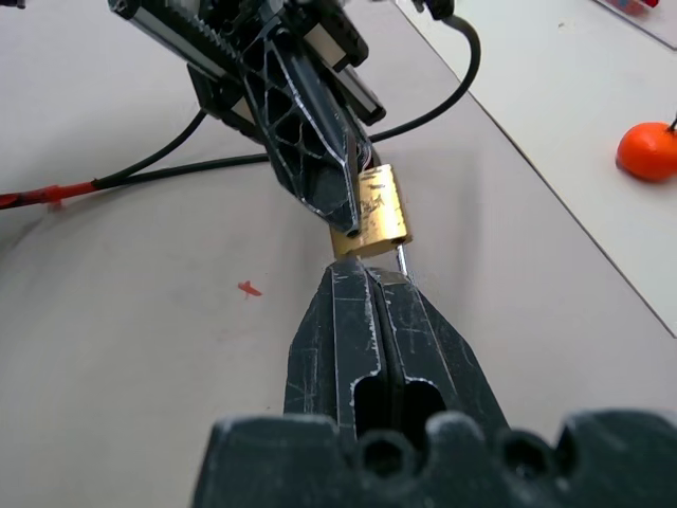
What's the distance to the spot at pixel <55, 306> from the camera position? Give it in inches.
9.1 in
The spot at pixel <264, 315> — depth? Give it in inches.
9.0 in
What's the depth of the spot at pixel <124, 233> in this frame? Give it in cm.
25.9 cm
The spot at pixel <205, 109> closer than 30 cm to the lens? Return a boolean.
True
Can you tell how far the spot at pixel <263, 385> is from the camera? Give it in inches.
8.1 in
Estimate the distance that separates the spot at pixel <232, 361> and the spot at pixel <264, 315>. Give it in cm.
2.9 cm
